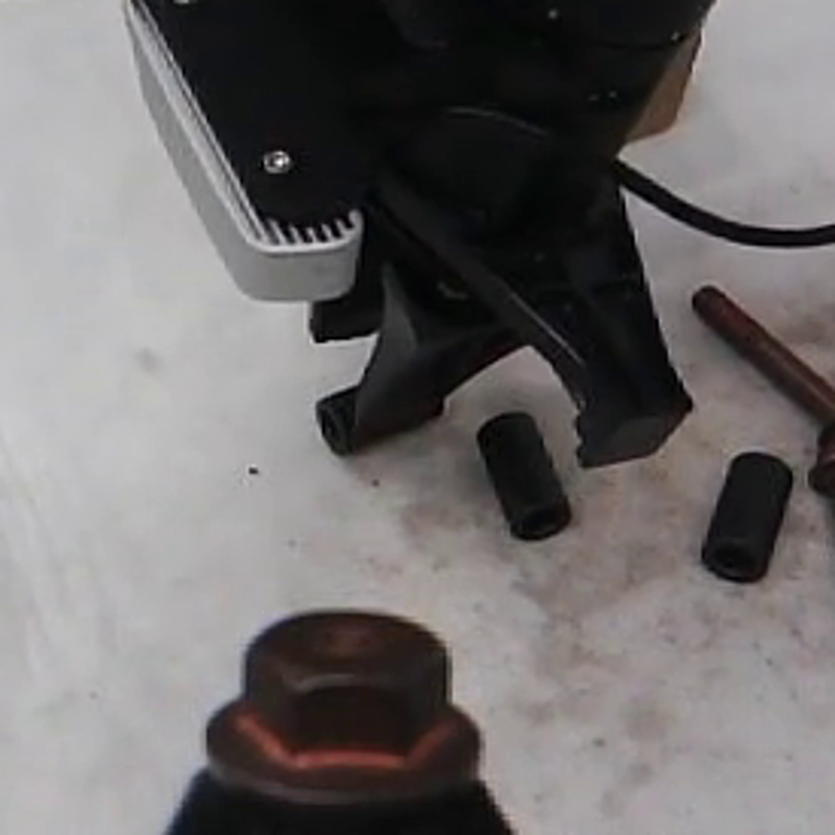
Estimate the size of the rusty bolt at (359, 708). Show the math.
Physical size ≈ 1.7 cm
Endpoints: (226, 708), (453, 708)
Apparent size = 453 − 226 = 227 px
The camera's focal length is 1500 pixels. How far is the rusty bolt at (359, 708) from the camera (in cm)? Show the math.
Depth = focal length × physical size / apparent size = 1500 × 1.7 / 227 = 11.2 cm
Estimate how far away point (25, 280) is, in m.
0.474
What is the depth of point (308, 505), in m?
0.417
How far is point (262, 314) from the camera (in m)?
0.467
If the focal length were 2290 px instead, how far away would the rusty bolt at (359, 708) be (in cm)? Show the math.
Depth = focal length × physical size / apparent size = 2290 × 1.7 / 227 = 17.1 cm
